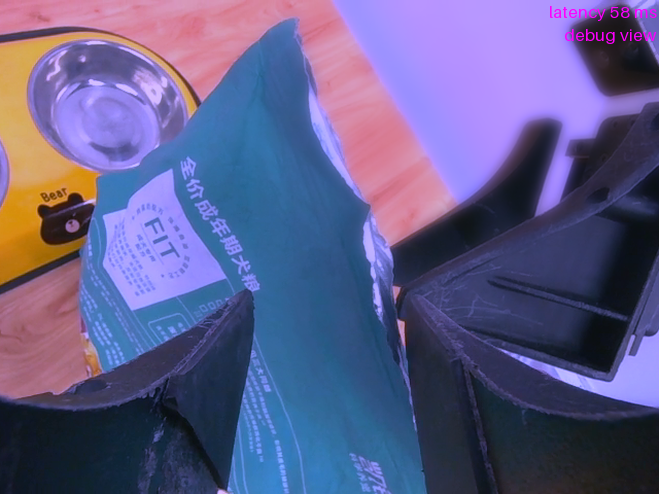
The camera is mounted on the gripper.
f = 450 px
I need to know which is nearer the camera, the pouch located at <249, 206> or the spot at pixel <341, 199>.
The spot at pixel <341, 199> is closer.
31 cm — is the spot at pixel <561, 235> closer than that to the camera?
yes
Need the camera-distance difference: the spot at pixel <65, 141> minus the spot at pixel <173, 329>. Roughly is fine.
Depth difference is 19 cm.
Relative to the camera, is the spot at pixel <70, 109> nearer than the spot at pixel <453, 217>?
no
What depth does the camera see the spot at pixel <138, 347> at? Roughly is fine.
Depth: 25 cm.
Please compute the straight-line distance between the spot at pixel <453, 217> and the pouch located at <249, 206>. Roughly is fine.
Straight line: 10 cm.
